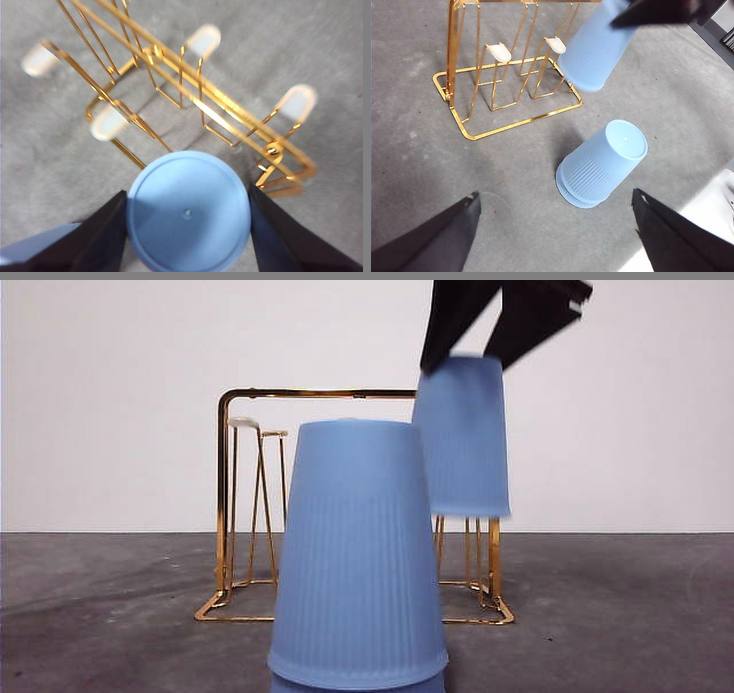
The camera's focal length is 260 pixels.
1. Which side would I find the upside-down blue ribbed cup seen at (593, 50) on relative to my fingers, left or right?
Right
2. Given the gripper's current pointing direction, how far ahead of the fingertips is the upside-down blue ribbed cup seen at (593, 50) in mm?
~156 mm
